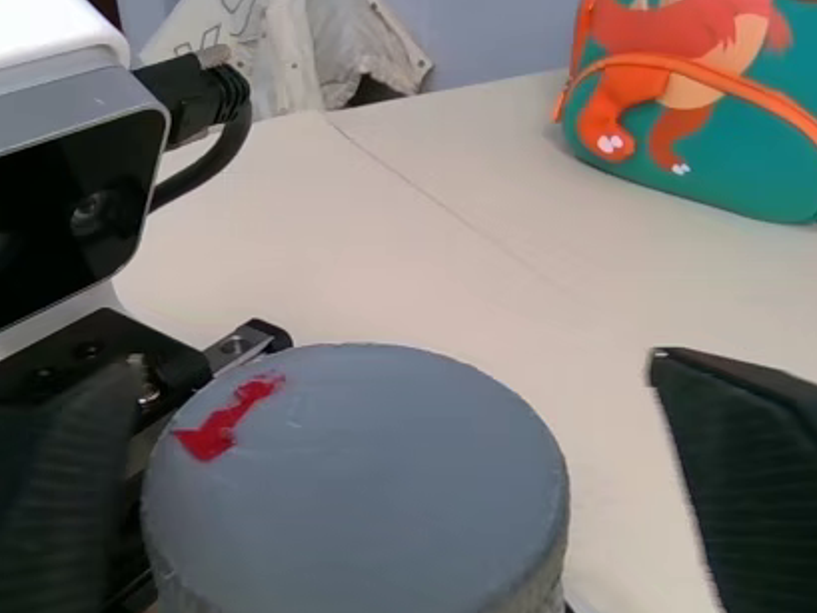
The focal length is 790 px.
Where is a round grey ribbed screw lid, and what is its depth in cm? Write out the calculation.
Pixel: (356, 502)
Endpoints: (144, 520), (566, 520)
Size in the image = 566 - 144 = 422 px
Physical size ≈ 4.4 cm
Distance = focal length × physical size / size in the image = 790 × 4.4 / 422 = 8.2 cm
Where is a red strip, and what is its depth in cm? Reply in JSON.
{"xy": [210, 440], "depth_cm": 9.0}
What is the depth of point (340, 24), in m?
1.212
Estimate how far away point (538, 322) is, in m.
0.420
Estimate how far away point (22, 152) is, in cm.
10.5
